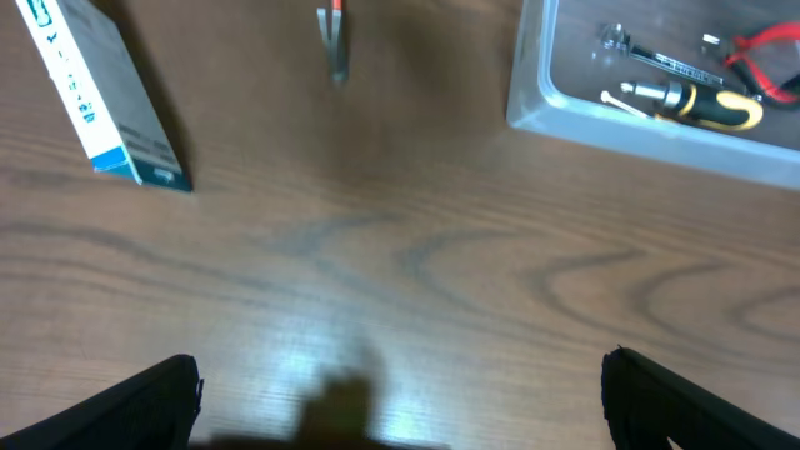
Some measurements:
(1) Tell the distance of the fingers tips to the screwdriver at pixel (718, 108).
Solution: The screwdriver at pixel (718, 108) is located 39.4 centimeters from the end effector's fingertips.
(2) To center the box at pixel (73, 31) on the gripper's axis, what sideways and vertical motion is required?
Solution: To line the gripper up with the box at pixel (73, 31) in its own frame, it should move 20.4 centimeters left and 7.0 centimeters up.
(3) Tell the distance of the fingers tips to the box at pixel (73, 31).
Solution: The box at pixel (73, 31) is located 29.8 centimeters from the end effector's fingertips.
